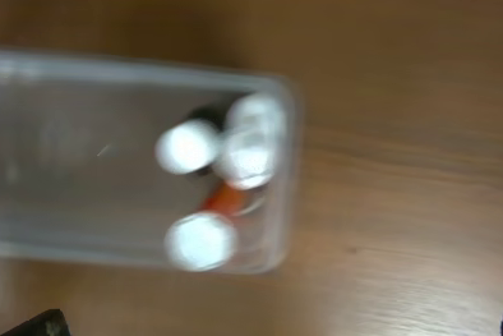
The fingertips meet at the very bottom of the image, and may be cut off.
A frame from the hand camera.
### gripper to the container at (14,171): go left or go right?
Left

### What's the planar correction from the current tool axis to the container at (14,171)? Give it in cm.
23.9cm left; 7.9cm down

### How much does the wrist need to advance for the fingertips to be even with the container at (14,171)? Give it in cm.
About 27.7cm

